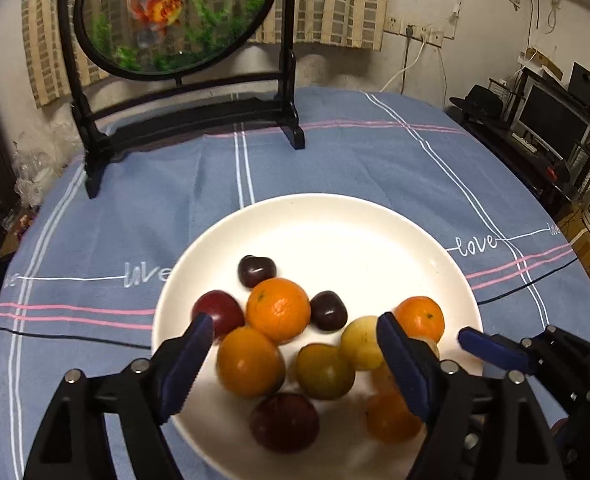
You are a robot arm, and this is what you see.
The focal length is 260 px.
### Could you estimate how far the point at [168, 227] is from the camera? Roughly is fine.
about 0.25 metres

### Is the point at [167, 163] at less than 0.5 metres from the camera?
yes

